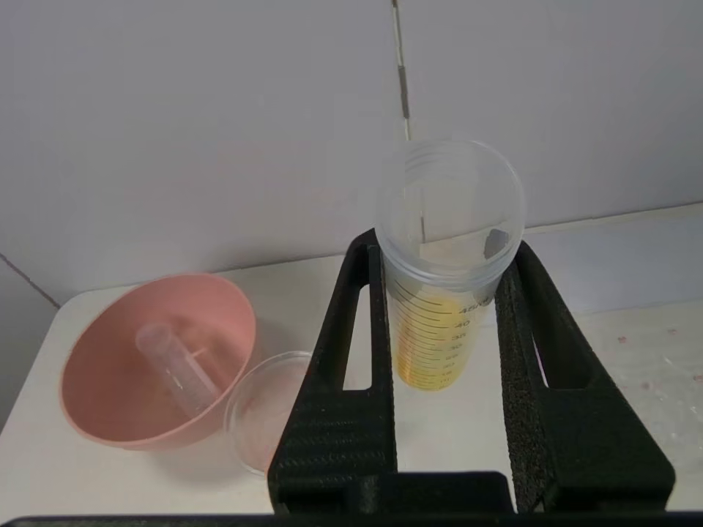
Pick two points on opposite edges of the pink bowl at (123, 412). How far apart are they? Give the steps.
Real size ~ 14.5 cm
Edges: (120, 446), (196, 274)
Size in the image = sqrt((196 - 120)**2 + (446 - 274)**2) = 188 px
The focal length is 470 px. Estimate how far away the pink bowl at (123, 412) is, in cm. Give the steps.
Depth = focal length * real size / size in the image = 470 * 14.5 / 188 = 36.2 cm
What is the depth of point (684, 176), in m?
0.47
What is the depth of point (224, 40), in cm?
32.9
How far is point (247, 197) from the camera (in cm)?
43.7
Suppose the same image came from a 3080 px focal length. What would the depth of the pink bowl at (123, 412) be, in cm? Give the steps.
Depth = focal length * real size / size in the image = 3080 * 14.5 / 188 = 237.6 cm
